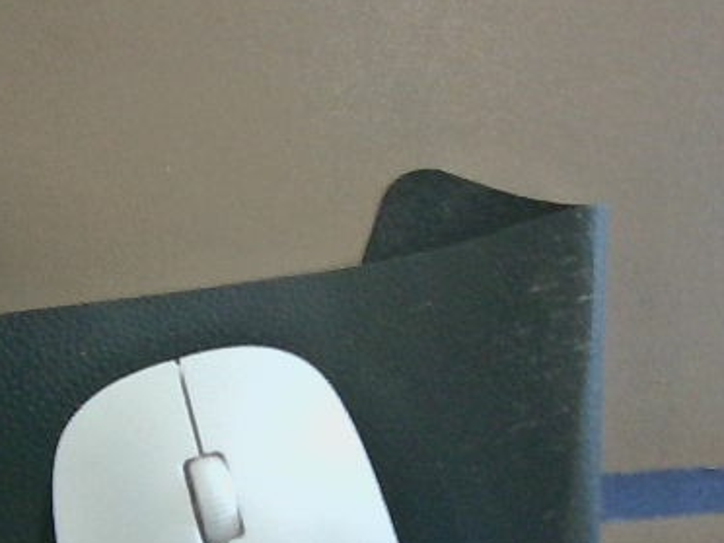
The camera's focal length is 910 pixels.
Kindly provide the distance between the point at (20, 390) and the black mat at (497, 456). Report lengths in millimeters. 95
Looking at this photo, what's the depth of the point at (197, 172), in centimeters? 18.7
